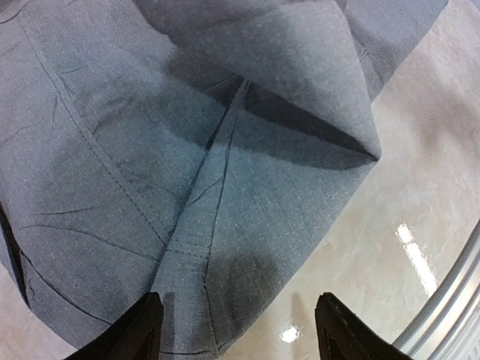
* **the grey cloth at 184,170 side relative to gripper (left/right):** left
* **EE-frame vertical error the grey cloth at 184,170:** up by 1.1 in
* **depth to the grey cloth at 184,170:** 5.7 in
